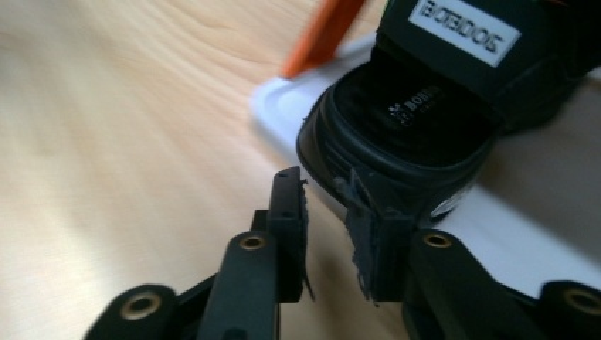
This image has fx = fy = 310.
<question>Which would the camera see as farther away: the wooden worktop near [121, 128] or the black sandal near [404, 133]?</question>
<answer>The wooden worktop is further.</answer>
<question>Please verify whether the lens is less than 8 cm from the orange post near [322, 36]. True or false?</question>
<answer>false</answer>
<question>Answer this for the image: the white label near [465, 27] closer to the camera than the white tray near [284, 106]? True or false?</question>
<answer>true</answer>
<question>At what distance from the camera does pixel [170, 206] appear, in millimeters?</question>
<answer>Approximately 133 mm.</answer>
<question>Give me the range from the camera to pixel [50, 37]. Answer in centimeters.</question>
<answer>Roughly 19.8 cm.</answer>
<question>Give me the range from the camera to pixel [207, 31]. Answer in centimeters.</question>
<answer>The camera is 21.6 cm from pixel [207, 31].</answer>
